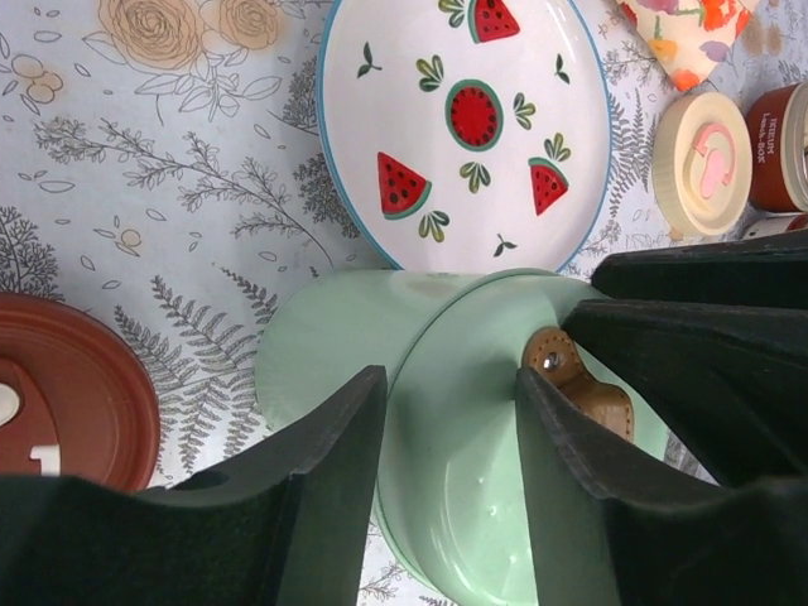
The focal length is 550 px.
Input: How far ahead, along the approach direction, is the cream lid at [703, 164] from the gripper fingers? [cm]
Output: 28.7 centimetres
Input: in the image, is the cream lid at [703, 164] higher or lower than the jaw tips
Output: Higher
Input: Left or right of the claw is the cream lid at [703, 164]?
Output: Right
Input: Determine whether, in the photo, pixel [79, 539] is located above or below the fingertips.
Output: Below
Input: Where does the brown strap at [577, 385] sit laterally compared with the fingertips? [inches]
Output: 1.4 inches to the right
